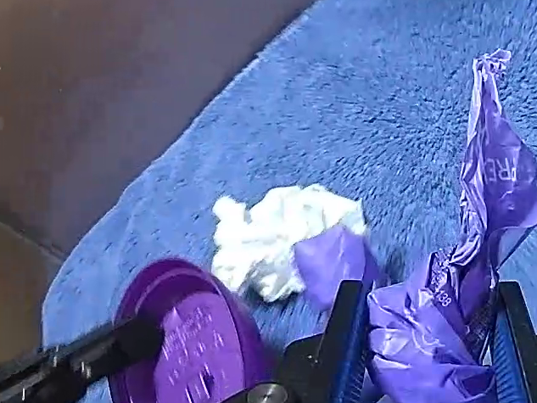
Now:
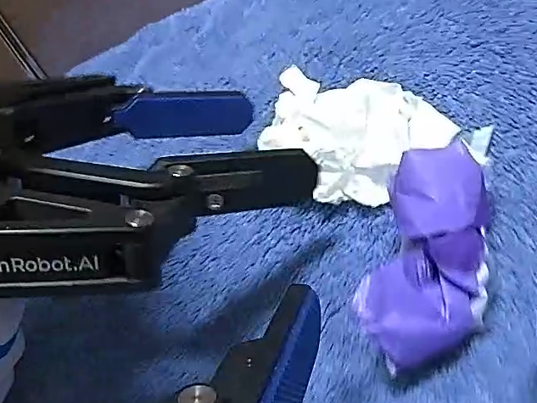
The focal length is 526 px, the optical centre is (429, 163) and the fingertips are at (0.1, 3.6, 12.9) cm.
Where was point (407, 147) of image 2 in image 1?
[303, 238]
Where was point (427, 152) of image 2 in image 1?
[309, 243]
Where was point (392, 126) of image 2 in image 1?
[304, 221]
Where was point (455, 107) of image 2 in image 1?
[363, 182]
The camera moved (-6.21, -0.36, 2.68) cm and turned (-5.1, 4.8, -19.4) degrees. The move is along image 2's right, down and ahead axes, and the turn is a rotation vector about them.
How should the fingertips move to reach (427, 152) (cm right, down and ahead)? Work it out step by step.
Same point in image 1: (309, 243)
Lens distortion: small
With the camera's turn undone = (309, 243) rotated by (5.1, -4.8, 19.4) degrees = (251, 145)
Shift in x = 251 − 427 = -176 px
Pixels from centre = 251 − 429 = -178 px
Depth = (focal length × move right − pixels from centre × move ahead) ÷ shift = (526 × (-6.21) − (-178) × 2.68) ÷ (-176) = (-3266.46 − (-477.04)) ÷ (-176) = -2789.42 ÷ (-176) = 15.8 cm
Right of the camera = (x − centre x) × depth ÷ focal length = (427 − 429) × 15.8 ÷ 526 = -0.1 cm
Down from the camera = (y − centre y) × depth ÷ focal length = (152 − 163) × 15.8 ÷ 526 = -0.3 cm
From the fingertips = (right, down, depth) − fingertips = (-0.1, -0.3, 15.8) − (0.1, 3.6, 12.9) = (-0.2, -3.9, 2.9) cm
If I closed now, would that point be between the fingertips? no
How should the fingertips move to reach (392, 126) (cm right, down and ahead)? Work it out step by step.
Same point in image 1: (304, 221)
Lens distortion: small
With the camera's turn undone = (304, 221) rotated by (5.1, -4.8, 19.4) degrees = (253, 122)
Shift in x = 253 − 392 = -139 px
Pixels from centre = 253 − 429 = -176 px
Depth = (focal length × move right − pixels from centre × move ahead) ÷ shift = (526 × (-6.21) − (-176) × 2.68) ÷ (-139) = (-3266.46 − (-471.68)) ÷ (-139) = -2794.78 ÷ (-139) = 20.1 cm
Right of the camera = (x − centre x) × depth ÷ focal length = (392 − 429) × 20.1 ÷ 526 = -1.4 cm
Down from the camera = (y − centre y) × depth ÷ focal length = (126 − 163) × 20.1 ÷ 526 = -1.4 cm
From the fingertips = (right, down, depth) − fingertips = (-1.4, -1.4, 20.1) − (0.1, 3.6, 12.9) = (-1.5, -5.0, 7.2) cm
If I closed now, would that point be between the fingertips? no
